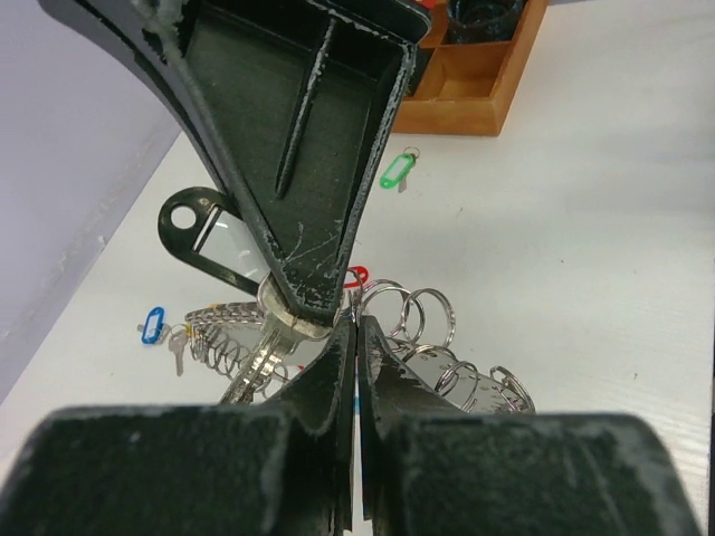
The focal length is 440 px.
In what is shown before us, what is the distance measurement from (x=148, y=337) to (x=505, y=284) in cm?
39.1

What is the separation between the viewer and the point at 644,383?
0.304 m

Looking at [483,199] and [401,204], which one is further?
[401,204]

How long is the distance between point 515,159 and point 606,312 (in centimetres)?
18.1

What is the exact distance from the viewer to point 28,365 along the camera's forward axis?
0.552m

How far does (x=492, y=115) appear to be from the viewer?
1.445 ft

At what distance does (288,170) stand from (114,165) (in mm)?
646

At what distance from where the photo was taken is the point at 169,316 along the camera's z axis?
19.87 inches

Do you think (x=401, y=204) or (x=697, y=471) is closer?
(x=697, y=471)

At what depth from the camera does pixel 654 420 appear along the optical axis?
0.957 feet

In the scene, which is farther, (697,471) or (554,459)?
(697,471)

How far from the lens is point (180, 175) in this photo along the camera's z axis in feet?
2.103

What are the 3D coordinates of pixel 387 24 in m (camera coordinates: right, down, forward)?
(0.006, -0.064, 0.113)

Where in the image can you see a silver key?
(266,355)

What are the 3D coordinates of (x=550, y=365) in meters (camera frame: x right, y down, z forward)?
(0.142, 0.075, 0.332)

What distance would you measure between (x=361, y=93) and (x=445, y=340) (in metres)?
0.271

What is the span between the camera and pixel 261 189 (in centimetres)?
11.8

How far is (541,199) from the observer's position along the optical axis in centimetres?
40.7
